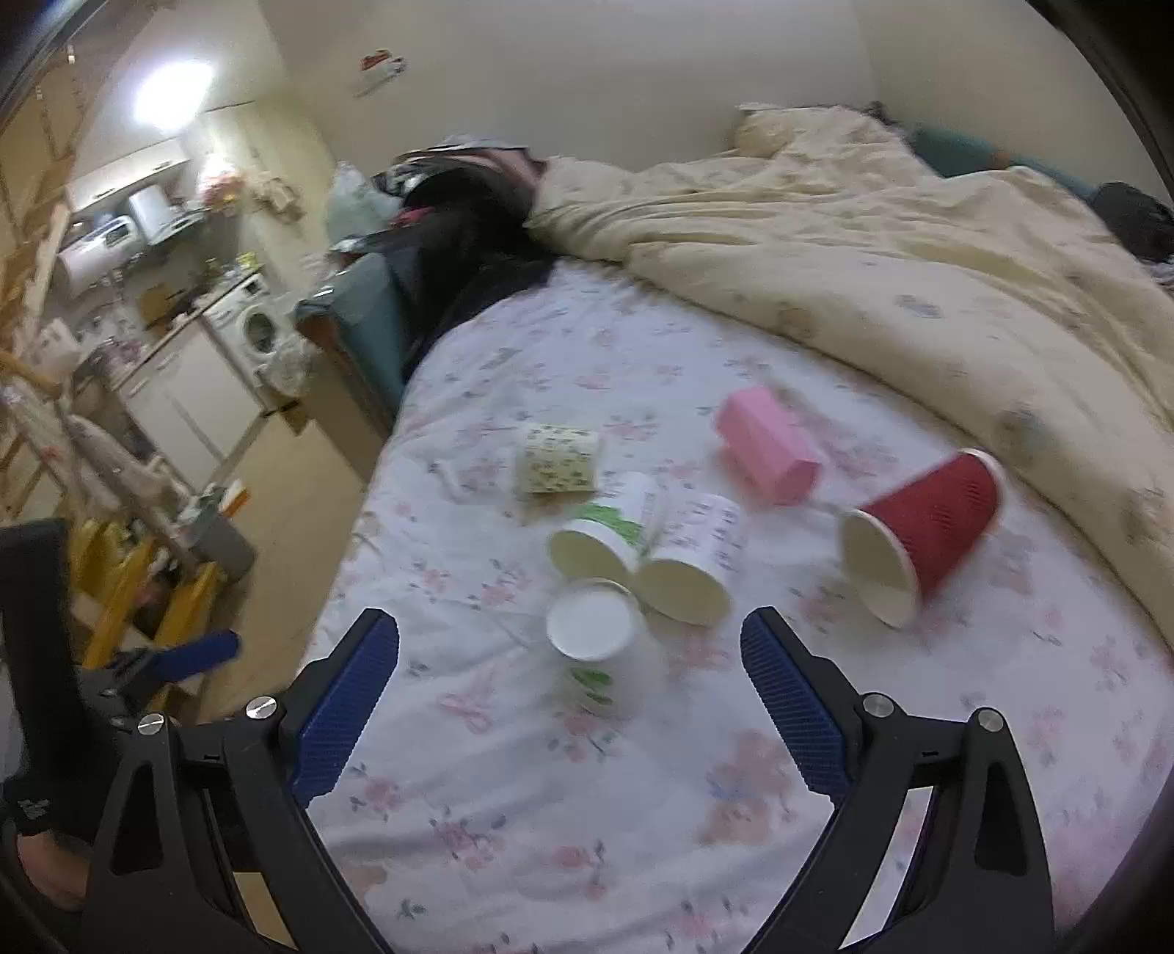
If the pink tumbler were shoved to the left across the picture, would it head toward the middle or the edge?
the middle
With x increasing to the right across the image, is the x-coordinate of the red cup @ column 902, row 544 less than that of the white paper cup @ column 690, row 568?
no
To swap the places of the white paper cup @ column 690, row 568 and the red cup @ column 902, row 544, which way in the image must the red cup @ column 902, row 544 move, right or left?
left
